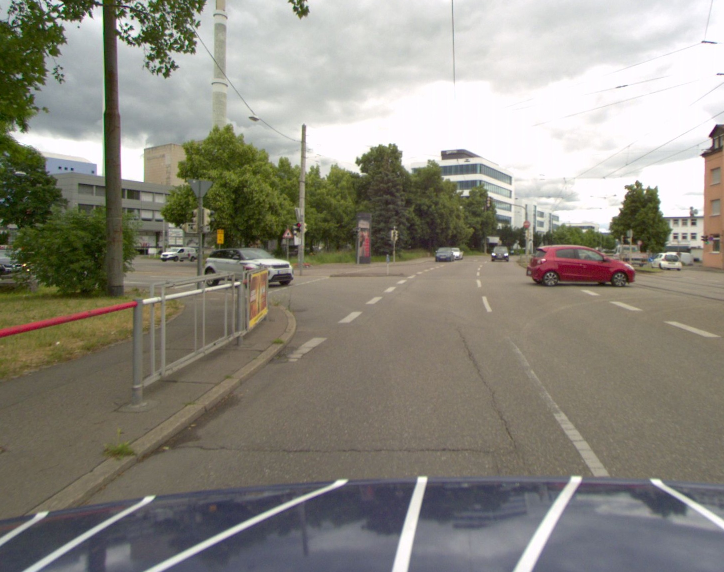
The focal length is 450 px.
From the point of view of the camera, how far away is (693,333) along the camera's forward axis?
779cm

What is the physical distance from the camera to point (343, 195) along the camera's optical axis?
74169 millimetres

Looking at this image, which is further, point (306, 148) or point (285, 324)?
point (306, 148)

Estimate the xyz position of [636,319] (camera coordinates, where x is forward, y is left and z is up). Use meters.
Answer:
(9.30, -6.04, -0.76)

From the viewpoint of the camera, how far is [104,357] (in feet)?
23.6

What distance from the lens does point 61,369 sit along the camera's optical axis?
643cm

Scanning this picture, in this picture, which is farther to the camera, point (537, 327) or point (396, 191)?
point (396, 191)

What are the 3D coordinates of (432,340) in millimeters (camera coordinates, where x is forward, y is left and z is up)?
(8244, -1352, -990)

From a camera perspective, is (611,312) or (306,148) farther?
(306,148)

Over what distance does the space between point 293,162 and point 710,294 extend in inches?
2180

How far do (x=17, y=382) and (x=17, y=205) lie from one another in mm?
56170

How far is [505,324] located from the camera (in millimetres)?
9384

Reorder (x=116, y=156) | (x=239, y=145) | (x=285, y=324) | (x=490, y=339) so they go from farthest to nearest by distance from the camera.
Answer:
(x=239, y=145)
(x=116, y=156)
(x=285, y=324)
(x=490, y=339)

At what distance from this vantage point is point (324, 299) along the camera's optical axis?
14880mm

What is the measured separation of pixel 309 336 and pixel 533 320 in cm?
485

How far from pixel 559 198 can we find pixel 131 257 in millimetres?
30597

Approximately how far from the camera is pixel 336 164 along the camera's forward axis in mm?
77941

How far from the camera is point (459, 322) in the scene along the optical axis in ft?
32.8

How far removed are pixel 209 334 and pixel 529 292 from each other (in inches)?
411

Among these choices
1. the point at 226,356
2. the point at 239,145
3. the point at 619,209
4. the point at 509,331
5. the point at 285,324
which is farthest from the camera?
the point at 619,209

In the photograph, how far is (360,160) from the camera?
59.9m

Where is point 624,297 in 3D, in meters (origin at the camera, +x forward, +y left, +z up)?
(13.23, -8.24, -0.38)

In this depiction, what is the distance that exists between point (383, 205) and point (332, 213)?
71.3ft
